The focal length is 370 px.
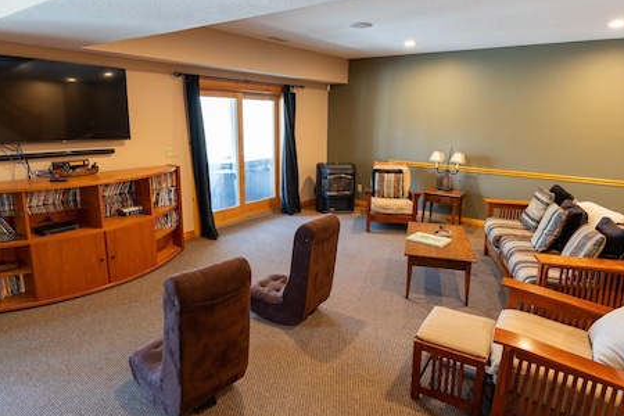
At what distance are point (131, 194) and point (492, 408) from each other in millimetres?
3635

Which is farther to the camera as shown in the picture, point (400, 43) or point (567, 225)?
point (400, 43)

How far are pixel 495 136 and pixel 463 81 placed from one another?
925mm

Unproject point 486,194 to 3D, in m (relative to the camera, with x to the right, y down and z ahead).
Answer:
(2.58, -0.20, 5.41)

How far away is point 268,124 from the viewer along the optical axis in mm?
5896

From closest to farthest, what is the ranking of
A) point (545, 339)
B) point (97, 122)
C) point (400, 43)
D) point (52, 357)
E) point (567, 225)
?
point (545, 339)
point (52, 357)
point (567, 225)
point (97, 122)
point (400, 43)

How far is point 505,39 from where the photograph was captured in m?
4.43

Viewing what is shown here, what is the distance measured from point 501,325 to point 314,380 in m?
1.16

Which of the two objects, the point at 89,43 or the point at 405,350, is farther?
the point at 89,43

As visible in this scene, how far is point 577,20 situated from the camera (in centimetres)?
343

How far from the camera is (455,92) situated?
5354 millimetres

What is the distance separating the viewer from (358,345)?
2.69 m

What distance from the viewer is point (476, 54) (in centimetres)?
511

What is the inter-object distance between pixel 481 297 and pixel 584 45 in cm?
352

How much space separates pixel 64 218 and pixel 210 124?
6.85ft

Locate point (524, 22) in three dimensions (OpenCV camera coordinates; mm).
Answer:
(2156, -1872, 3612)

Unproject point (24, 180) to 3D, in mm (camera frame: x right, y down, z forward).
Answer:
(-2435, -237, 3283)

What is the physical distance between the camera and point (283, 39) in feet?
15.3

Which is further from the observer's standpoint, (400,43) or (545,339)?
(400,43)

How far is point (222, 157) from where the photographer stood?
532cm

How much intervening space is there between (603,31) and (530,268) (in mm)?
2946

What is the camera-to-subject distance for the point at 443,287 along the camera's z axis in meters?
3.57

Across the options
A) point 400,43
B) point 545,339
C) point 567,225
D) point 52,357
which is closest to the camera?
point 545,339
